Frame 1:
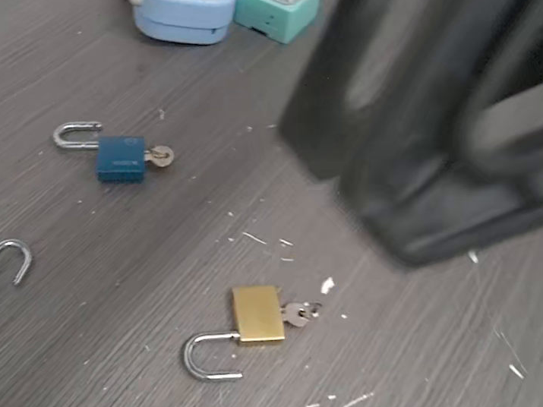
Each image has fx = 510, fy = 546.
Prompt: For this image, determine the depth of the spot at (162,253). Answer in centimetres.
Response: roughly 33.4 cm

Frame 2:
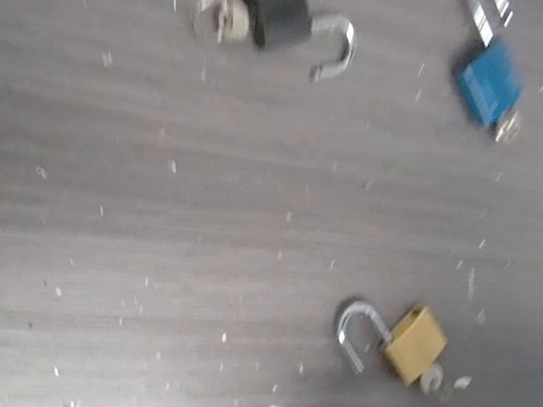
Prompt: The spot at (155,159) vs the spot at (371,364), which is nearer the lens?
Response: the spot at (155,159)

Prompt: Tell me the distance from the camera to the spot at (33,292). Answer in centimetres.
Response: roughly 20.6 cm

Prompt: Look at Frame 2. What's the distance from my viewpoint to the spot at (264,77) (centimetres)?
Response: roughly 27.5 cm

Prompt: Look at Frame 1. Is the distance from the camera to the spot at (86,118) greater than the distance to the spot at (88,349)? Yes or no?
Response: yes

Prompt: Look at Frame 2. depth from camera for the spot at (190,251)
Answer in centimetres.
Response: roughly 24.7 cm

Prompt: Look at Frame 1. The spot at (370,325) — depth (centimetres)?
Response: roughly 32.7 cm

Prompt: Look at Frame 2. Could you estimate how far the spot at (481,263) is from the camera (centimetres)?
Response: roughly 35.1 cm

